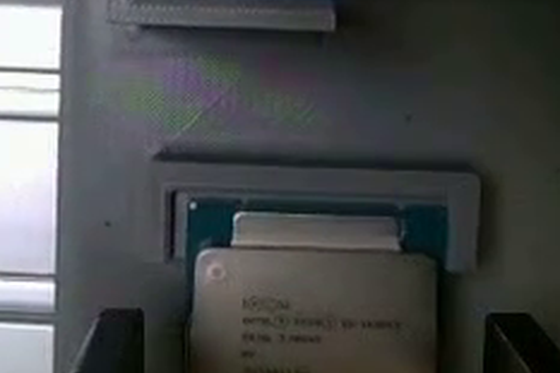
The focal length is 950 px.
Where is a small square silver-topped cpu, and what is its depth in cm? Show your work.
Position in the image: (313, 354)
Edge pixels: (185, 354), (438, 362)
Size in the image = sqrt((438 - 185)^2 + (362 - 354)^2) = 253 px
True size ≈ 4.2 cm
Distance from the camera = focal length * true size / size in the image = 950 * 4.2 / 253 = 15.8 cm
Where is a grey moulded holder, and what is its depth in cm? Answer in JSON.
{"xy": [313, 188], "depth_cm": 16.1}
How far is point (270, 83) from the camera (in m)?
0.170
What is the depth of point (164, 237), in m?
0.159
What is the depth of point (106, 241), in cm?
17.1
